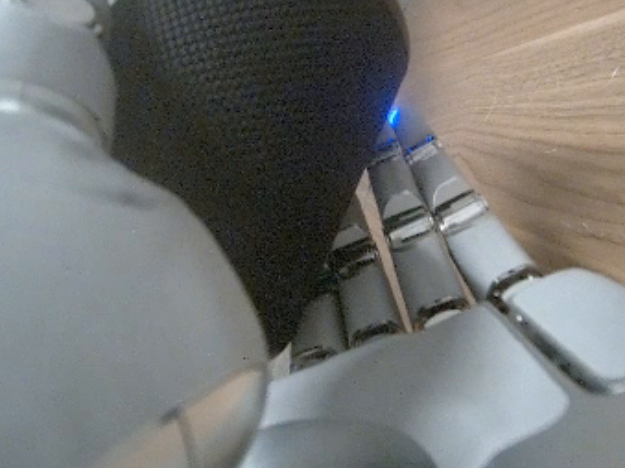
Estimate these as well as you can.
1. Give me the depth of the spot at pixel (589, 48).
about 0.194 m
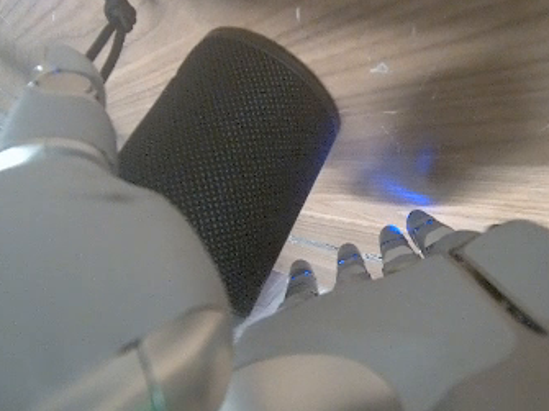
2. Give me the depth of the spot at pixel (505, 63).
about 0.101 m
